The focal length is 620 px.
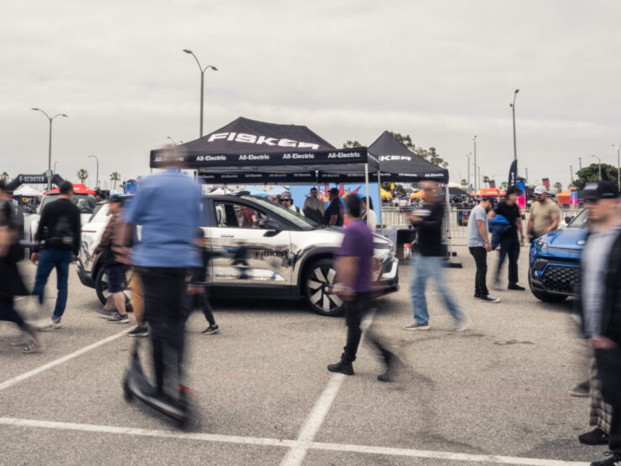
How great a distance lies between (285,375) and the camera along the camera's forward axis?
5.52 meters

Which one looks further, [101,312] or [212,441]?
[101,312]

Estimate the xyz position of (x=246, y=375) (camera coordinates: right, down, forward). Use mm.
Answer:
(-558, 1249, 5467)

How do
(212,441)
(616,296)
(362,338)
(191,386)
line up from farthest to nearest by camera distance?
(362,338), (191,386), (212,441), (616,296)

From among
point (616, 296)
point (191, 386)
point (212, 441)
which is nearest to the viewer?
point (616, 296)

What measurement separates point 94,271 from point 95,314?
62 cm

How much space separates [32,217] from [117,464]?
16.6m

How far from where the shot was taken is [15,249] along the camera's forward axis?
613cm

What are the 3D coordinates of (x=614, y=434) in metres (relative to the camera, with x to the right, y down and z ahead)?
(1.69, 1.12, 3.50)

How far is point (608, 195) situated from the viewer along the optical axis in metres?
3.53

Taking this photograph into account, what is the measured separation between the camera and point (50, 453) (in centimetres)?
376

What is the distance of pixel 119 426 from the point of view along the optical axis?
424 cm

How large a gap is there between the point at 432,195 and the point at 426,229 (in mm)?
400

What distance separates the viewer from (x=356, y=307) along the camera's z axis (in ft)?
17.2

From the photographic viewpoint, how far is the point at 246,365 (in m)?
5.81

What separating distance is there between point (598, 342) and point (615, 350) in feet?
0.30

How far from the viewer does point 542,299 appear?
31.4 ft

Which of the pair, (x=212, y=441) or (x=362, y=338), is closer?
(x=212, y=441)

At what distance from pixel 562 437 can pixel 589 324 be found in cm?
98

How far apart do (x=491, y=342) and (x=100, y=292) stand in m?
5.36

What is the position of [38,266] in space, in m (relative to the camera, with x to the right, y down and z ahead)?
(-3.17, 0.40, 7.24)

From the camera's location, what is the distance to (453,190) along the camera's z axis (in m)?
58.1

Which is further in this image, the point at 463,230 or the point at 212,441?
the point at 463,230
